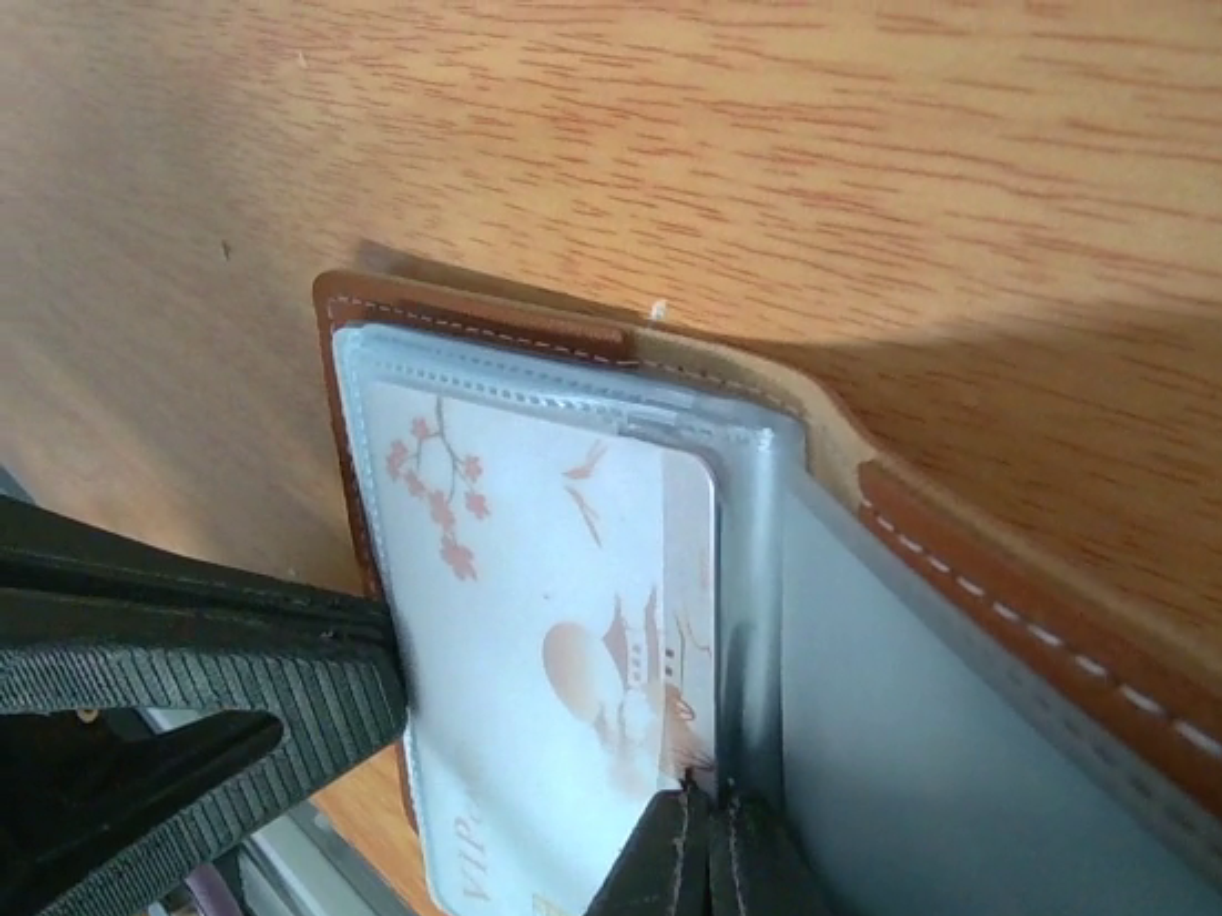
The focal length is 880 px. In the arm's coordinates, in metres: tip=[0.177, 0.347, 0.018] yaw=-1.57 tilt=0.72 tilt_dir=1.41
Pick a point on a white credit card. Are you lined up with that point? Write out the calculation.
White credit card: at (544, 548)
Spot straight below the gripper: (759, 797)
Gap right in the picture ≈ -0.021 m
Gap up in the picture ≈ 0.029 m
Picture right, in the arm's axes = (cos(yaw), sin(yaw)) = (cos(-1.57), sin(-1.57)) = (0.001, -1.000)
Picture up, in the arm's axes = (-sin(yaw), cos(yaw)) = (1.000, 0.001)
Move = gap right × picture right + gap up × picture up = -0.021 × (0.001, -1.000) + 0.029 × (1.000, 0.001) = (0.029, 0.021) m
Goal = tip + move = (0.177, 0.347) + (0.029, 0.021) = (0.206, 0.368) m
Length of the move = √(0.029² + 0.021²) = 0.036 m
Lined up (within 0.02 m)? 0.036 ≥ 0.02, so no
